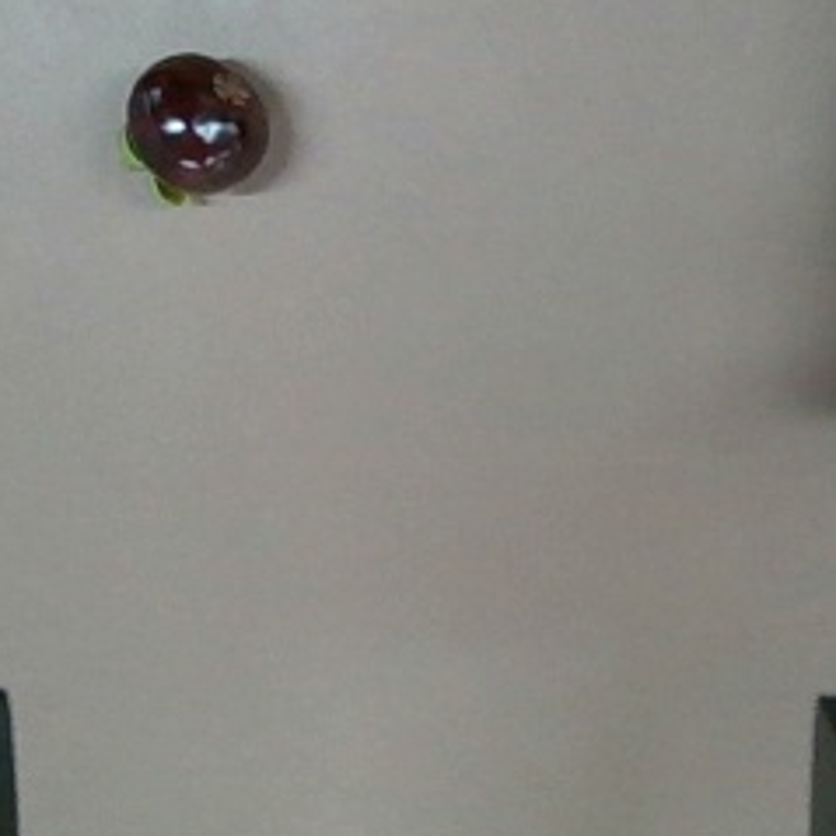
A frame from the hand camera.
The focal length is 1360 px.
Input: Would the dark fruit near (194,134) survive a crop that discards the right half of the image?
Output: Yes.
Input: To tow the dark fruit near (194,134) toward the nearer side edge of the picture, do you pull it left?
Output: Yes.
